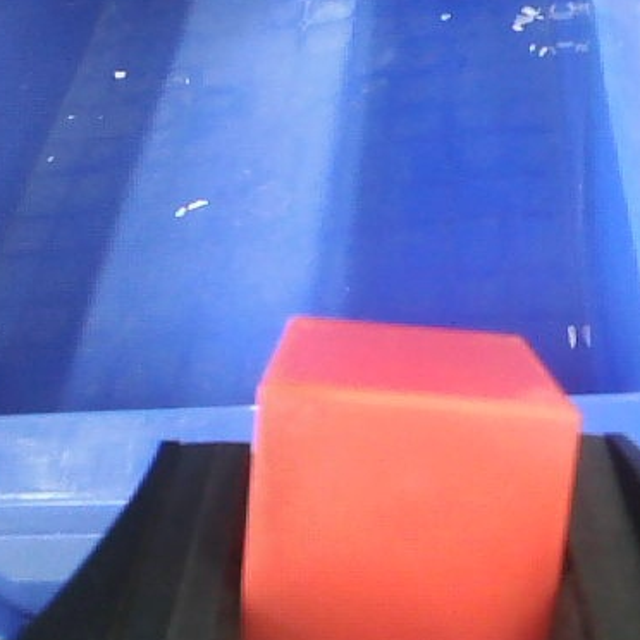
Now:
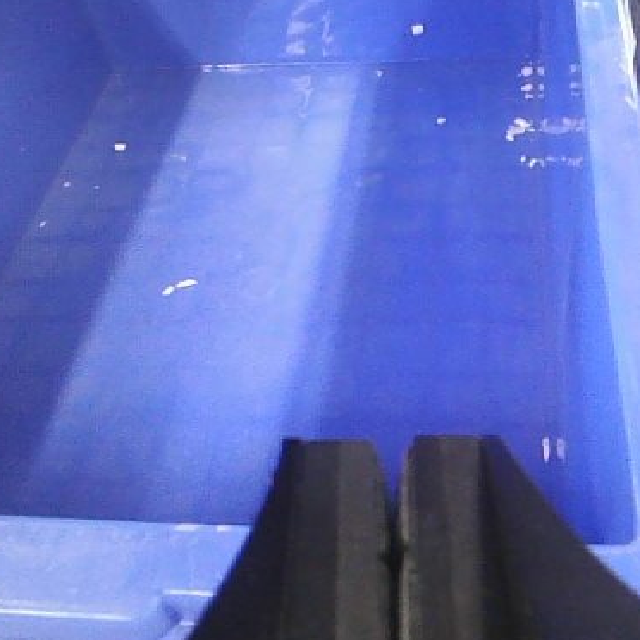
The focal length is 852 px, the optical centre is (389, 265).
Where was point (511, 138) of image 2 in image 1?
[520, 28]
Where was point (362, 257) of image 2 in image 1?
[373, 163]
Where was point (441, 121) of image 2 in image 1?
[446, 17]
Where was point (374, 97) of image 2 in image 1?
[374, 0]
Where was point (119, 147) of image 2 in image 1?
[119, 75]
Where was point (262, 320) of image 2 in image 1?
[277, 235]
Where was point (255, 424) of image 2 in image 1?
[278, 335]
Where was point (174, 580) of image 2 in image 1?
hidden
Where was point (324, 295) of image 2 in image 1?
[337, 204]
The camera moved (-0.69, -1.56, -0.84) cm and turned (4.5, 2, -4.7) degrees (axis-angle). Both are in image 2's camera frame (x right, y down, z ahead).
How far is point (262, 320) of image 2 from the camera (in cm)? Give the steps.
Match in image 1: (277, 235)
Lens distortion: small
Without the rotation = (277, 235) rotated by (-4.5, -2, 4.7) degrees = (247, 292)
Shift in y = 292 - 320 = -28 px
Pixels from centre = 292 - 265 = 27 px
Depth = (focal length * move down - pixels from centre * move ahead) / shift = (852 * (-1.56) - 27 * (-0.84)) / (-28) = (-1329.12 - (-22.68)) / (-28) = -1306.44 / (-28) = 46.7 cm
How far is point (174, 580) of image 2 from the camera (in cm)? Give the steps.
Match in image 1: hidden, so can't triangulate
Estimated depth ~ 18.4 cm
